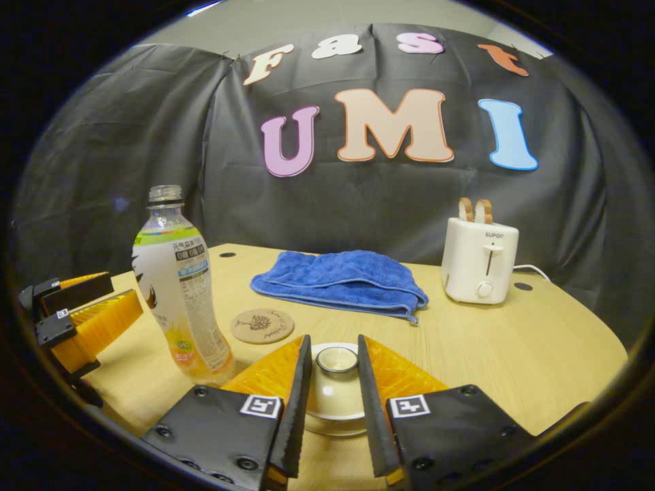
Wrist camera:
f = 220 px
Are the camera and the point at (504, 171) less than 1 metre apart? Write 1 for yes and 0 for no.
1
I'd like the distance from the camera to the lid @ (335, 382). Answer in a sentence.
The lid @ (335, 382) sits about 0.113 metres away.
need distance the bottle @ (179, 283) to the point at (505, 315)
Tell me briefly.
Around 0.485 metres, point to point.
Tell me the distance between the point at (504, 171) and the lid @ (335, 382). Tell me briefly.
Estimated: 0.745 metres.
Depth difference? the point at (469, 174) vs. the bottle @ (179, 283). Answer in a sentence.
The point at (469, 174) sits 0.417 metres further back.
